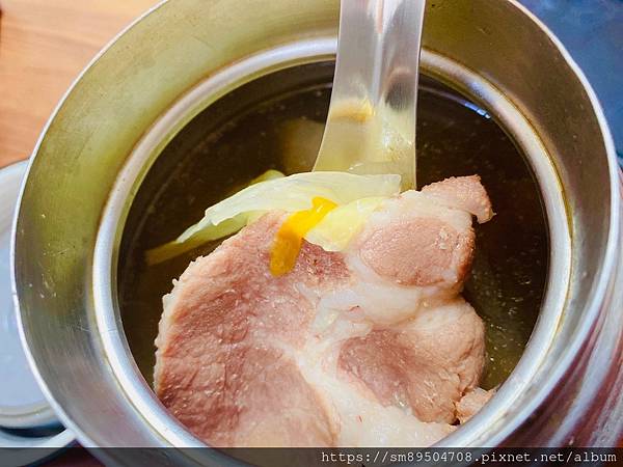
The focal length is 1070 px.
Input: For my lab report, what is the width of the pork belly slice seen at column 329, row 332?
[1] 0.09 m [2] 0.02 m [3] 0.04 m [4] 0.06 m
Output: [4]
Input: depth of the yellow vegetable piece seen at column 343, row 223
[1] 0.20 m [2] 0.06 m [3] 0.04 m [4] 0.11 m
Output: [1]
Input: I'd like to know the distance between the yellow vegetable piece seen at column 343, row 223 and the pork belly slice seen at column 329, row 332.
Output: 0.02 m
